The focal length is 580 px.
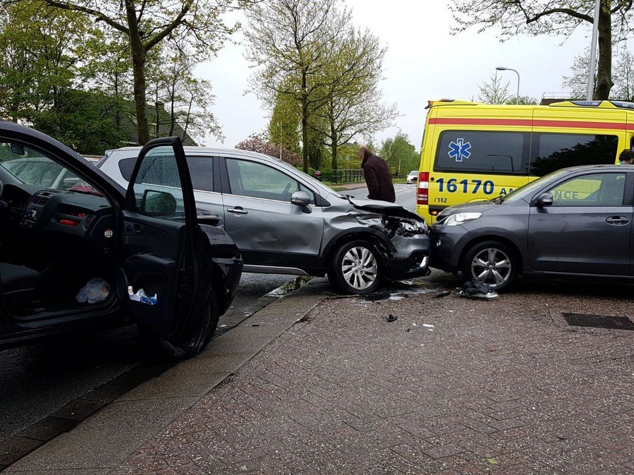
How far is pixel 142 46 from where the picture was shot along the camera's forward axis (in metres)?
17.9

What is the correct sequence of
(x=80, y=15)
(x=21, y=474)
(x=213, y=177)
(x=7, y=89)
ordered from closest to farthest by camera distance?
(x=21, y=474), (x=213, y=177), (x=80, y=15), (x=7, y=89)

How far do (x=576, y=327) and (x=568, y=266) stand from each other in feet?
4.90

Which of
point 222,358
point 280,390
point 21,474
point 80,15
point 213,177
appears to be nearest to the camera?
point 21,474

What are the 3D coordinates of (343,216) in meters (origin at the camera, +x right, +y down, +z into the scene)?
(0.31, -0.25, 6.89)

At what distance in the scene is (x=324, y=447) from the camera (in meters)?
3.05

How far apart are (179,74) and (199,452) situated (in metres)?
39.0

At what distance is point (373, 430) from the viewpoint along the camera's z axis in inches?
127

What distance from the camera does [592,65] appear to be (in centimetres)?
1972

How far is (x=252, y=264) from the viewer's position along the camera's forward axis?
6.82 m

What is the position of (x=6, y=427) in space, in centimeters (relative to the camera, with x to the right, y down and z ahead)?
(-188, 116, 350)

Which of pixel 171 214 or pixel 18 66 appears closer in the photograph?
pixel 171 214

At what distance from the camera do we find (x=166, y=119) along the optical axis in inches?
1723

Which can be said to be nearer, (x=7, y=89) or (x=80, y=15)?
(x=80, y=15)

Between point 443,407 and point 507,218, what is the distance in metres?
3.95

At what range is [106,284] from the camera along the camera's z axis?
448cm

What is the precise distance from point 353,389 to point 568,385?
57.6 inches

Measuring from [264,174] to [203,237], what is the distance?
309 centimetres

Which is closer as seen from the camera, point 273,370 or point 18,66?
point 273,370

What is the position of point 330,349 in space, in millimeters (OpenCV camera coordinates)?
(107, 915, 4707)

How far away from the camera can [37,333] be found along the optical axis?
3.69m

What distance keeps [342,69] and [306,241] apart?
104 feet

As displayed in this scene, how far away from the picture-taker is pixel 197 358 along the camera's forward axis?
4607 millimetres
